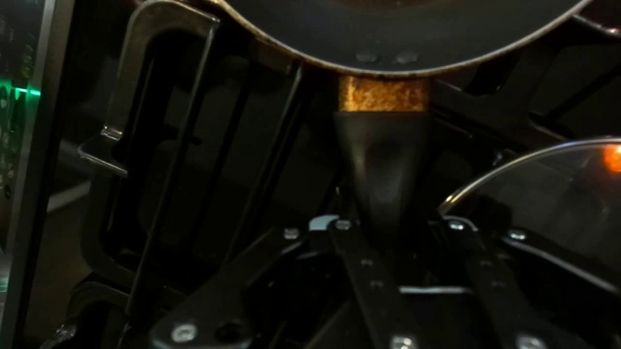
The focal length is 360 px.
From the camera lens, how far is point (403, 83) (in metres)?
0.14

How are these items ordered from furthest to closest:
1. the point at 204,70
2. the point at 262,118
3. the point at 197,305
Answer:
the point at 262,118 > the point at 204,70 > the point at 197,305

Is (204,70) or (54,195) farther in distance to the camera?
(54,195)

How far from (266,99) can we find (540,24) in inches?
7.03

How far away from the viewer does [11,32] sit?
26.2 centimetres

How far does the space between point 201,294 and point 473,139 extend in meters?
0.18

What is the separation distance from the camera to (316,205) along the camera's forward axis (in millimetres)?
285

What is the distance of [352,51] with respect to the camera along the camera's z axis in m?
0.15

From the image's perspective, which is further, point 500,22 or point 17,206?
point 17,206

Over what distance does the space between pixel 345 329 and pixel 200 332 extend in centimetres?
3.3

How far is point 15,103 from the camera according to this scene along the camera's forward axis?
0.27 m

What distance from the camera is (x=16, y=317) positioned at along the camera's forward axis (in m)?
0.32

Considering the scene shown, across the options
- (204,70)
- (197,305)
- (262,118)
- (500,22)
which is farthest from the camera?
(262,118)

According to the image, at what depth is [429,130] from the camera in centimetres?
15.1

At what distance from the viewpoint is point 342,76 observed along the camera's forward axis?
0.15m

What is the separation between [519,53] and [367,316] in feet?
0.62

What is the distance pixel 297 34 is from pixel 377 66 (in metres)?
0.04

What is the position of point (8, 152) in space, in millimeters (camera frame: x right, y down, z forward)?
(-249, -19, 291)

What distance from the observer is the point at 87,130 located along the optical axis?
0.27m

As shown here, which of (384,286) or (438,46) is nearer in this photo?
(384,286)

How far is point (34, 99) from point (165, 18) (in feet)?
0.45

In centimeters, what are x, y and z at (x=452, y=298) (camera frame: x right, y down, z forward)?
(3.7, 3.3, 9.5)

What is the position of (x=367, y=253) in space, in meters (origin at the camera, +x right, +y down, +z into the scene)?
(0.016, 0.023, 0.104)
